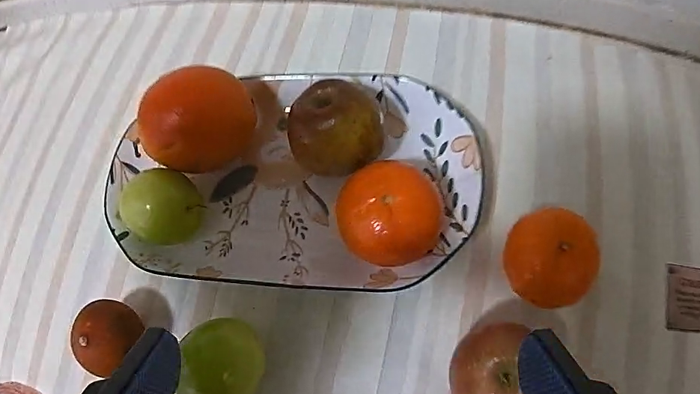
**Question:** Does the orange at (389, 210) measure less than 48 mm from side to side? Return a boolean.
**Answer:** False

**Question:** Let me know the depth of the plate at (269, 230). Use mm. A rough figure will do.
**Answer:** 321

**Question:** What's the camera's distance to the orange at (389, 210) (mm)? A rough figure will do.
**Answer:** 261

